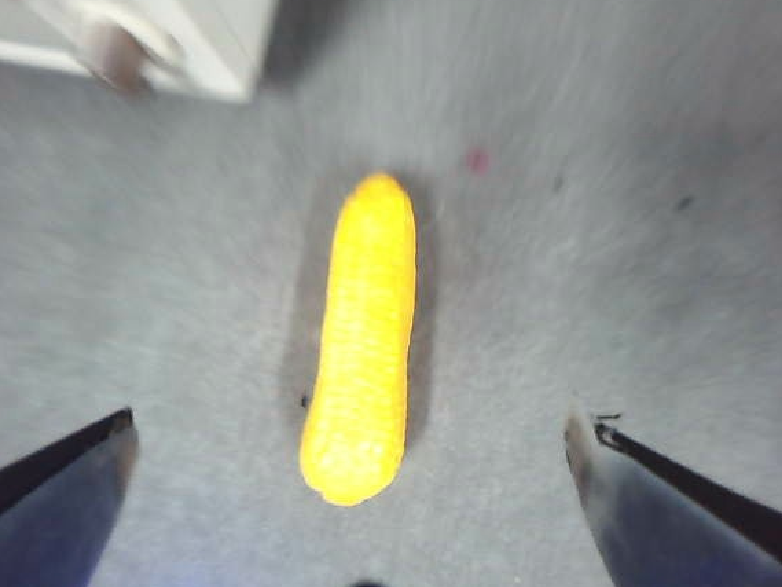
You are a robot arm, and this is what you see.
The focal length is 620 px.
Planning a pinch grasp on the corn: how wide is it?
1: 1.8cm 2: 1.3cm 3: 3.8cm 4: 2.6cm
3
Estimate the physical length of the corn from the picture.
1: 8.8cm 2: 21.4cm 3: 13.8cm
3
In this picture, how far from the camera is the corn?
1: 6.1cm 2: 9.7cm 3: 15.6cm 4: 25.0cm
4
